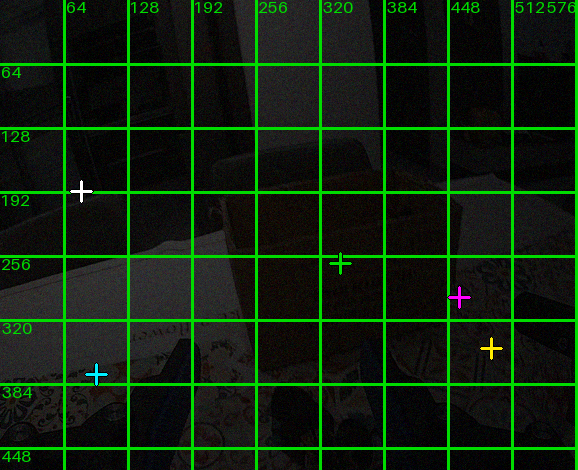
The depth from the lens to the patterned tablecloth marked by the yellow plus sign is 13.1 inches.
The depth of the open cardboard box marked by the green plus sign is 12.0 inches.
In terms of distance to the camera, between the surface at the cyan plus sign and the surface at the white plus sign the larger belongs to the surface at the white plus sign.
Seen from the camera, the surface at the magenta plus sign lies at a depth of 16.5 inches.
